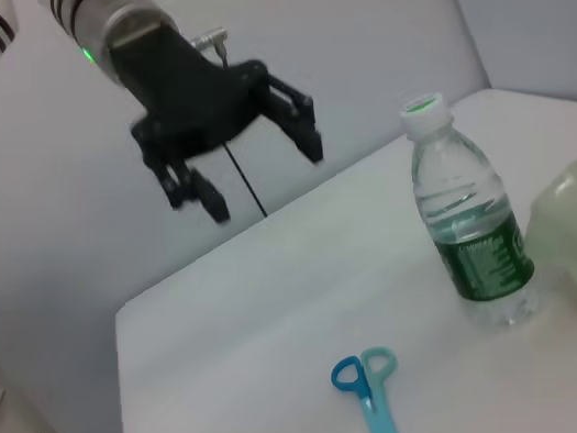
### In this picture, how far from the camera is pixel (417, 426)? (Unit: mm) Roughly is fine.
Depth: 446 millimetres.

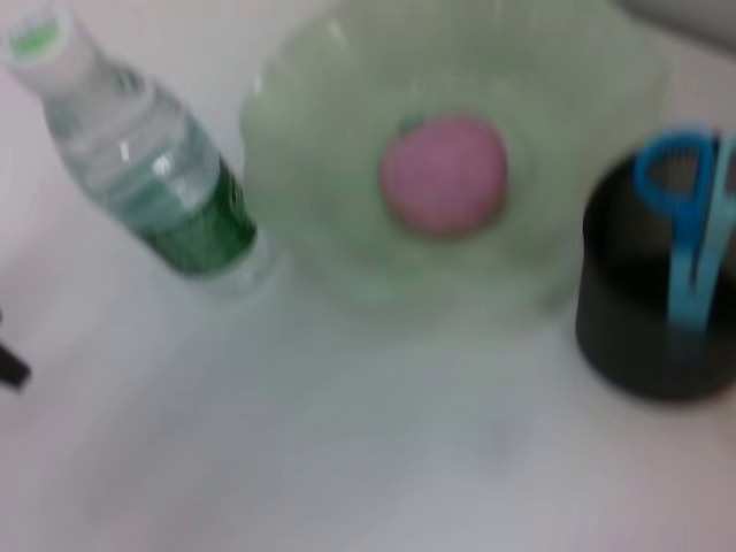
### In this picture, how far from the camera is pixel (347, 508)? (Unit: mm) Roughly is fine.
Depth: 324 millimetres.

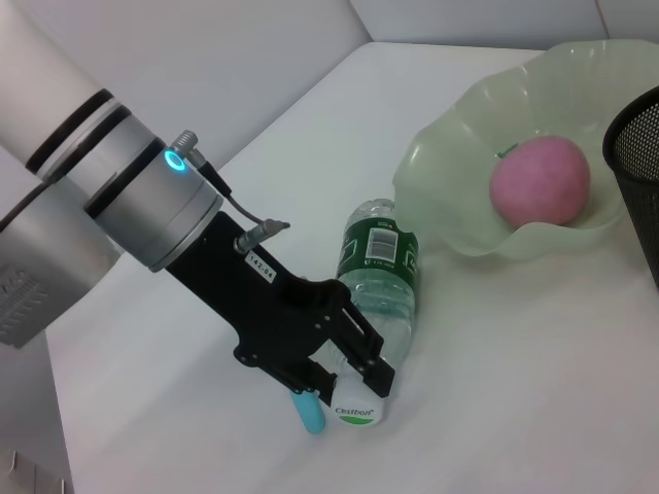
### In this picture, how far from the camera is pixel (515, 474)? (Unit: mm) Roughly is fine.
Depth: 332 millimetres.

